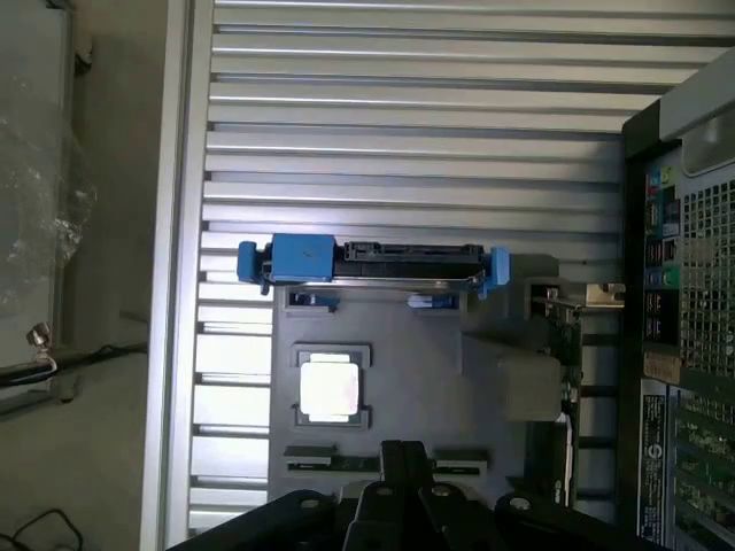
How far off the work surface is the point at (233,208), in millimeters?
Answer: 0
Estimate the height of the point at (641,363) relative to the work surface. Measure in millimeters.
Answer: 19
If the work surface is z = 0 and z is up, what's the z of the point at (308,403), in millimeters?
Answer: 23
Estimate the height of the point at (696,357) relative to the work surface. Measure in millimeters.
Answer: 69
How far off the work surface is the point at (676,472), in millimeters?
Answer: 25
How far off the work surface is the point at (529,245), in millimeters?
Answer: 0
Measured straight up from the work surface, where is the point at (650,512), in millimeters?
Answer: 16
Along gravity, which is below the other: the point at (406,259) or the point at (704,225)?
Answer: point at (704,225)
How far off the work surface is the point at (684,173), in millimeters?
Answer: 61
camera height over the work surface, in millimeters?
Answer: 348
